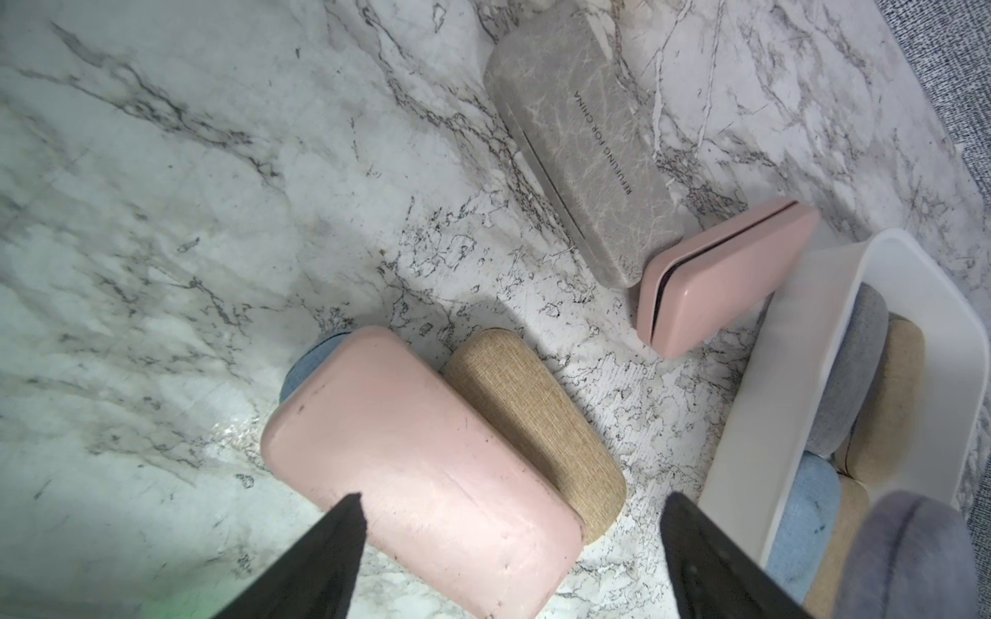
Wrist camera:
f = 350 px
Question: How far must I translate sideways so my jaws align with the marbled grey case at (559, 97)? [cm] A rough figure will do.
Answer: The left-right offset of the marbled grey case at (559, 97) with respect to the end effector is 3 centimetres to the right.

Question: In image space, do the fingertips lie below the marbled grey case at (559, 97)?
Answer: Yep.

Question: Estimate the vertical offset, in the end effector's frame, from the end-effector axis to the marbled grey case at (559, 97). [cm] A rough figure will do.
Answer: The up/down offset of the marbled grey case at (559, 97) from the tool axis, in the gripper's frame, is 10 centimetres up.

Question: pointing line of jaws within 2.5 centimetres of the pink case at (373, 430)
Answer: Nope

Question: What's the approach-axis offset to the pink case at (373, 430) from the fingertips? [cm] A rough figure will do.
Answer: Looking down the gripper's axis, the fingertips are behind the pink case at (373, 430) by 5 centimetres.

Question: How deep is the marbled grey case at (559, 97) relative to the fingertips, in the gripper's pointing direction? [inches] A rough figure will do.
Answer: The remaining forward travel before the fingers are even with the marbled grey case at (559, 97) is 7 inches.

